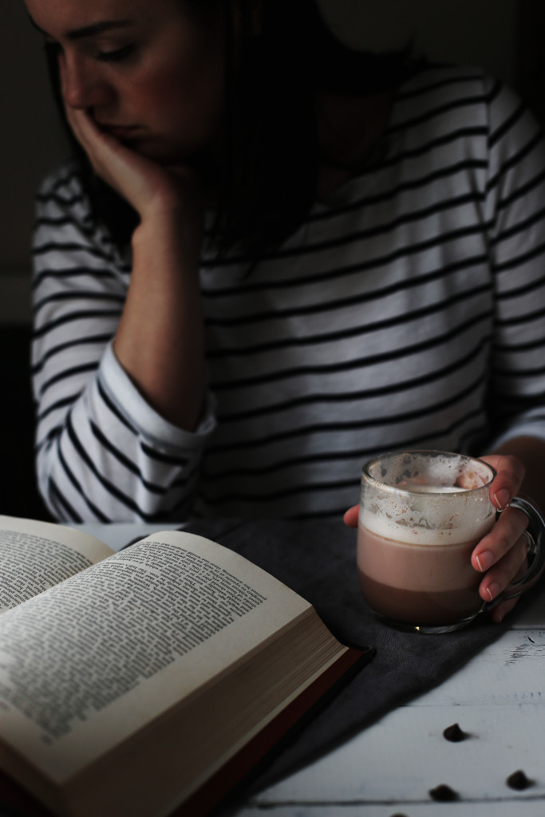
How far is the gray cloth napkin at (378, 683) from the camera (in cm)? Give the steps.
Edges: (187, 528), (509, 624)
Actual span ≈ 28.6 cm
Apparent span = √((509 - 187)² + (624 - 528)²) = 336 px
Focal length ≈ 680 px
Distance = focal length · actual span / apparent span = 680 · 28.6 / 336 = 57.9 cm
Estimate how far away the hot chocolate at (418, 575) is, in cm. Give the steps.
Edges: (358, 576), (481, 576)
Actual span ≈ 10.2 cm
Apparent span = 481 - 358 = 123 px
Distance = focal length · actual span / apparent span = 680 · 10.2 / 123 = 56.4 cm
